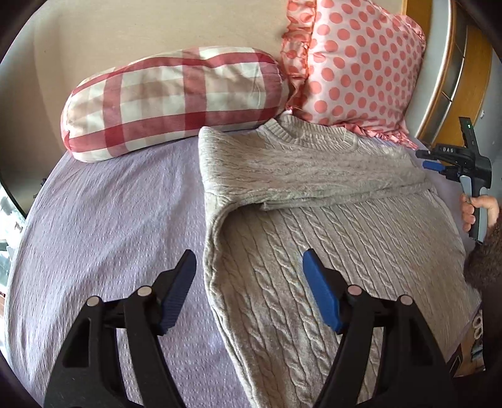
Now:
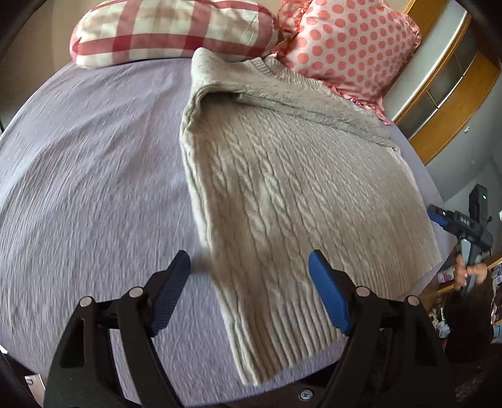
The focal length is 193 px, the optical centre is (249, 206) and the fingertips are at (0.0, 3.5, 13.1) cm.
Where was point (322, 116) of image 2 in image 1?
[358, 195]
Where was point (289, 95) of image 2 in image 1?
[319, 183]
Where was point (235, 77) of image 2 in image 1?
[253, 169]
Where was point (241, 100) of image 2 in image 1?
[266, 209]
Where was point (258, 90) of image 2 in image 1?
[283, 193]
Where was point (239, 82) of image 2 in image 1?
[259, 185]
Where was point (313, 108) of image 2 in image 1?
[347, 190]
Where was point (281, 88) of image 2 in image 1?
[307, 167]
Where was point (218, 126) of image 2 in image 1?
[245, 261]
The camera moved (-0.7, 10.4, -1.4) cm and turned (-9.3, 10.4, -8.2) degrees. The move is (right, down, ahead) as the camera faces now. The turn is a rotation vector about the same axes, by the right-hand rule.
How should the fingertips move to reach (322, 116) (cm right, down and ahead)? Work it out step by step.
Match in image 1: (358, 195)
Lens distortion: too large to triangulate
Estimated depth ≈ 27.0 cm
Right of the camera ≈ 11.7 cm
Down from the camera ≈ -14.4 cm
Offset = (right, down, depth) - fingertips = (11.7, -14.4, 27.0) - (0.0, 3.5, 13.1) = (11.7, -17.9, 13.9) cm
Between the fingers? no
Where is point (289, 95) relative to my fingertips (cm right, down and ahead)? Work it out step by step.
Match in image 1: (319, 183)
Lens distortion: too large to triangulate
Estimated depth ≈ 24.6 cm
Right of the camera ≈ 5.8 cm
Down from the camera ≈ -16.3 cm
Offset = (right, down, depth) - fingertips = (5.8, -16.3, 24.6) - (0.0, 3.5, 13.1) = (5.8, -19.8, 11.5) cm
Between the fingers? no
